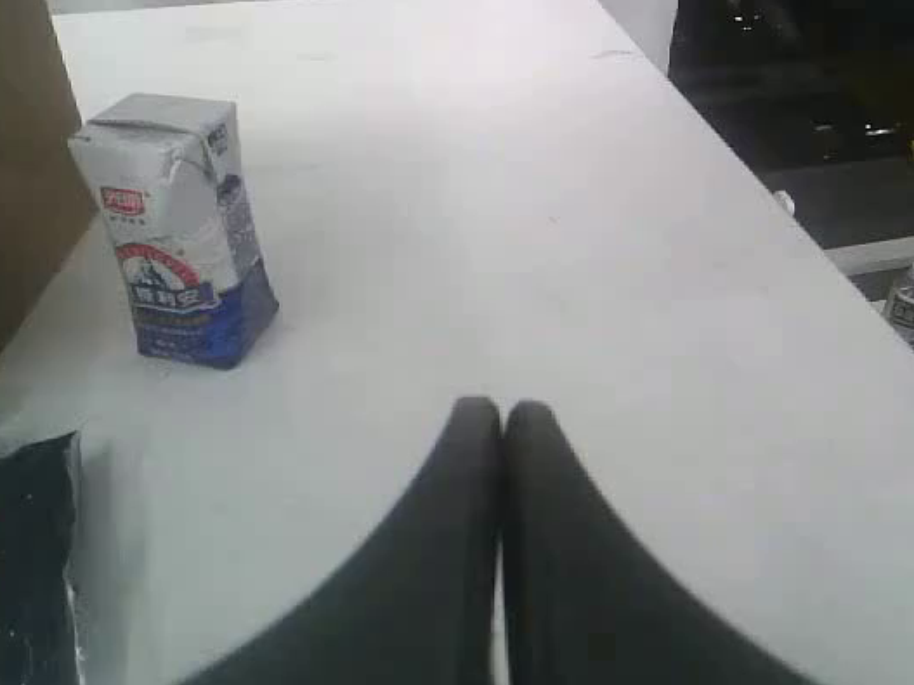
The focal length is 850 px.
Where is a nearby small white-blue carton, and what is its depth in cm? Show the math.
Position in the image: (177, 228)
Edges: (146, 93), (203, 365)
Size in pixels = sqrt((203 - 146)**2 + (365 - 93)**2) = 278 px
Physical size ~ 11.0 cm
Depth = focal length * physical size / size in pixels = 850 * 11.0 / 278 = 33.6 cm
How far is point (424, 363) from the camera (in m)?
0.354
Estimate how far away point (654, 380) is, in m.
0.342
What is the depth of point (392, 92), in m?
0.574
